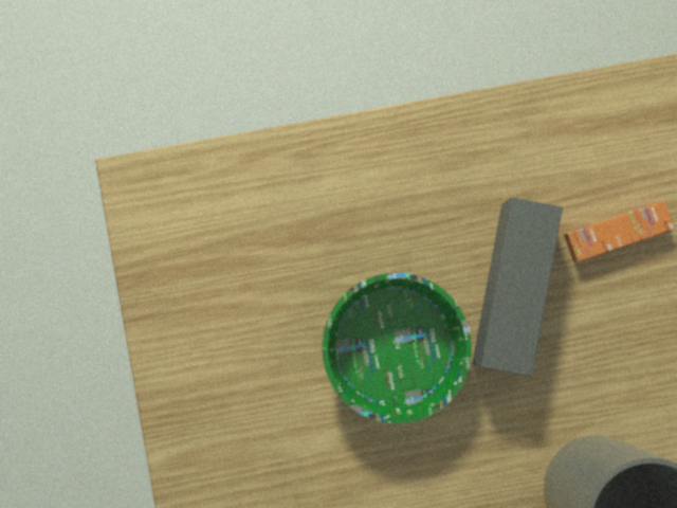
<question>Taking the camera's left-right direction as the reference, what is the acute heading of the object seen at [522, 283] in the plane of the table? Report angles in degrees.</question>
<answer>79 deg</answer>
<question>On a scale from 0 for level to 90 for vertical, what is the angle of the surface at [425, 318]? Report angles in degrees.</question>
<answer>0 deg</answer>
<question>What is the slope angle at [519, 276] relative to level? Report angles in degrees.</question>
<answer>0 deg</answer>
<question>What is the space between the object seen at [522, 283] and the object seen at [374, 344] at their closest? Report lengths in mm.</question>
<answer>8 millimeters</answer>
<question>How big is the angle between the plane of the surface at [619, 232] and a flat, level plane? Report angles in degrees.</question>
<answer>0 deg</answer>
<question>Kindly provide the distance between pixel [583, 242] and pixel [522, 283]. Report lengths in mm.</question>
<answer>76 millimeters</answer>
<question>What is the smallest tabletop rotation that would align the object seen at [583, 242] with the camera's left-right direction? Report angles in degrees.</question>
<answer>19 deg</answer>
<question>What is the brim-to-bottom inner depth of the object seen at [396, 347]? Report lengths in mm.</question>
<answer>37 millimeters</answer>
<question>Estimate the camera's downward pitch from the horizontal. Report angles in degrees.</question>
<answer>86 deg</answer>
